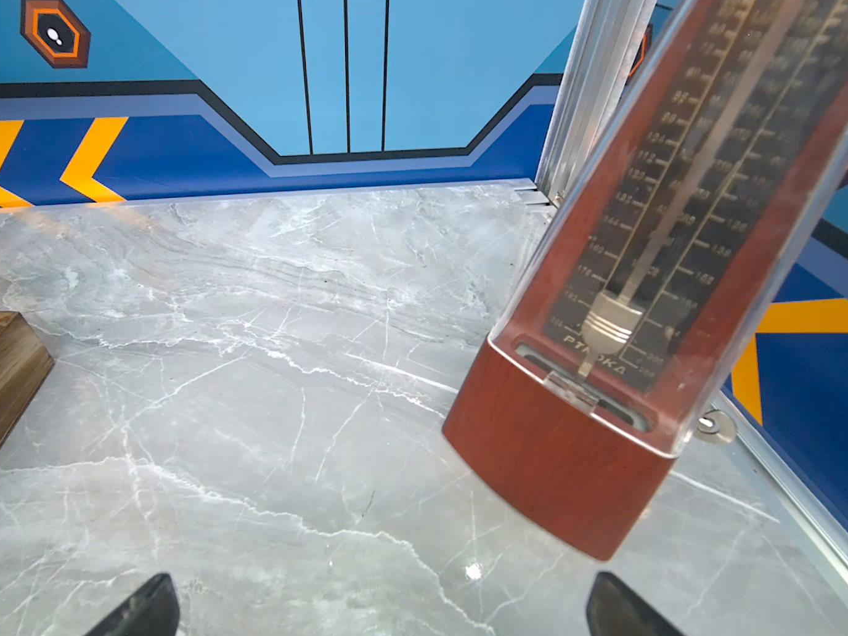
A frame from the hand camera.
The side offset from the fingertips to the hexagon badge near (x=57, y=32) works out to 25.6 centimeters to the left.
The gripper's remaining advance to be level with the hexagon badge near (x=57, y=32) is 32.7 centimeters.
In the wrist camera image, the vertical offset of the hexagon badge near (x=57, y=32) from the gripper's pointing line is 15.6 centimeters up.
